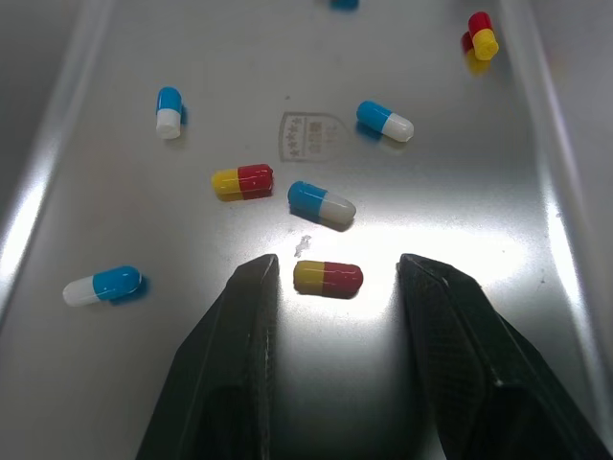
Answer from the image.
Prompt: Estimate the camera's range to the red-yellow capsule.
1. 0.053 m 2. 0.029 m 3. 0.098 m
Response: 3.

Prompt: How long is the red-yellow capsule physically?
1. 0.018 m 2. 0.028 m
Response: 1.

